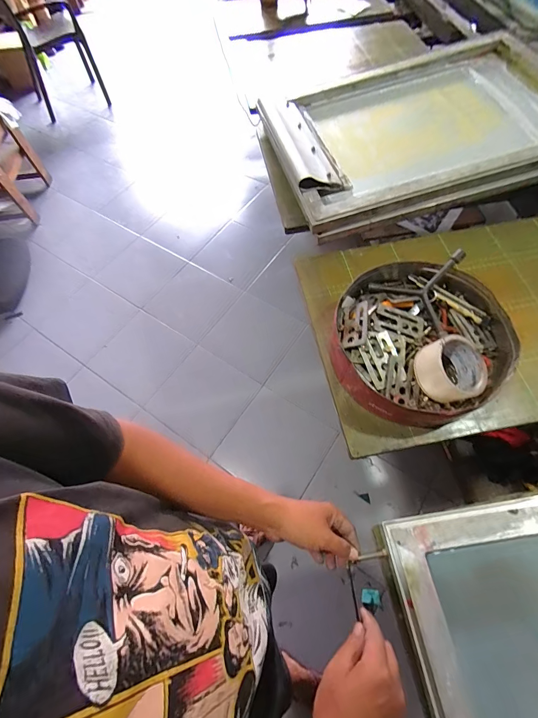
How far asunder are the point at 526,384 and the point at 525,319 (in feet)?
0.416

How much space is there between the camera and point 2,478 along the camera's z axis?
0.218 metres

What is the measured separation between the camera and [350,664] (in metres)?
0.322

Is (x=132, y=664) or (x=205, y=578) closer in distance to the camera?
(x=132, y=664)

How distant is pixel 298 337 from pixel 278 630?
3.720 feet

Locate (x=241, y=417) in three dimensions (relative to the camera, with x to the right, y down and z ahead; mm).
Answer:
(-131, 277, 1539)

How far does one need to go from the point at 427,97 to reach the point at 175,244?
64.65 inches

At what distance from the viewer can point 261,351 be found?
1.647 metres

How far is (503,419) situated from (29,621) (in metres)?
0.596

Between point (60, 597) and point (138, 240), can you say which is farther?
point (138, 240)

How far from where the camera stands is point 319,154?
2.347 feet

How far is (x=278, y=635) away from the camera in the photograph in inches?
42.92

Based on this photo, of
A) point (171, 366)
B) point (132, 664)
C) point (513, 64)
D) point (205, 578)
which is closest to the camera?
point (132, 664)

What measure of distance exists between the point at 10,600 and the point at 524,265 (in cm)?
82.7

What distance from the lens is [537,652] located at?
377mm

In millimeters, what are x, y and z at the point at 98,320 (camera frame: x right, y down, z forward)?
(-918, -207, 1765)

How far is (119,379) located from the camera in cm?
174.2

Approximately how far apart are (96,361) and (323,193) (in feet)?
4.863

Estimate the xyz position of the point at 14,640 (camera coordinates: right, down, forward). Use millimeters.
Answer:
(-129, 143, 166)

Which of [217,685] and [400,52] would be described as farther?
[400,52]

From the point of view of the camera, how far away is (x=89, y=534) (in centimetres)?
23.6

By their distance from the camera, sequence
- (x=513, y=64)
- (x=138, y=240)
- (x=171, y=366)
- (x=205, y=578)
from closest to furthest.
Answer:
(x=205, y=578), (x=513, y=64), (x=171, y=366), (x=138, y=240)

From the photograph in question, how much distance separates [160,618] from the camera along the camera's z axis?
0.802 ft
